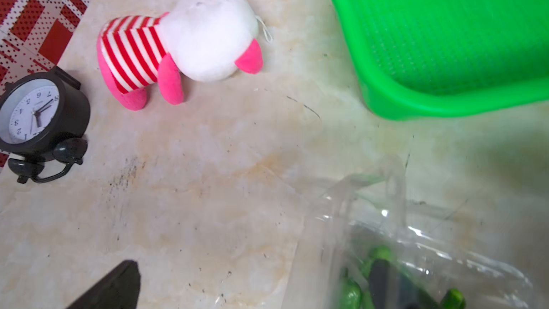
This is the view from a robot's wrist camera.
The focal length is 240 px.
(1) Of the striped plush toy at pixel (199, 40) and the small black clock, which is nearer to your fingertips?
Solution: The striped plush toy.
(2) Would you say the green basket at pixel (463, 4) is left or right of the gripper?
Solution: Right.
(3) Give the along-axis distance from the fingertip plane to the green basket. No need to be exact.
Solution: 11 in.
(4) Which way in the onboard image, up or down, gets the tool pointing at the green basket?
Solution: Up.
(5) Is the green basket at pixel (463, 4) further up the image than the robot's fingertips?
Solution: Yes.
